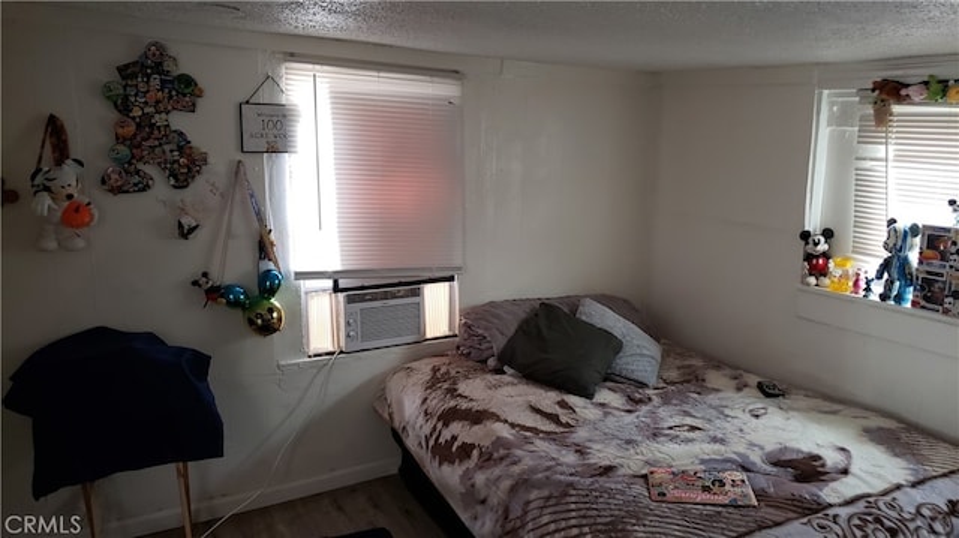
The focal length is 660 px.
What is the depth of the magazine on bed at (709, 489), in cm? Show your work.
Endpoints: (647, 484), (753, 490)
Actual size ≈ 34.0 cm
Size in the image = √((753 − 647)² + (490 − 484)²) = 106 px
Depth = focal length × actual size / size in the image = 660 × 34.0 / 106 = 211.7 cm
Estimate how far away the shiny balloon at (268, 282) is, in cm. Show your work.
Endpoints: (270, 268), (270, 298)
Actual size ≈ 12.6 cm
Size in the image = 298 − 268 = 30 px
Depth = focal length × actual size / size in the image = 660 × 12.6 / 30 = 277.2 cm
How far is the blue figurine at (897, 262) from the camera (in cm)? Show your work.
Endpoints: (911, 222), (894, 303)
Actual size ≈ 33.7 cm
Size in the image = √((911 − 894)² + (303 − 222)²) = 83 px
Depth = focal length × actual size / size in the image = 660 × 33.7 / 83 = 268.0 cm
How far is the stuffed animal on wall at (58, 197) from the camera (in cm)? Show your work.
Endpoints: (71, 158), (71, 250)
Actual size ≈ 33.7 cm
Size in the image = 250 − 158 = 92 px
Depth = focal length × actual size / size in the image = 660 × 33.7 / 92 = 241.8 cm
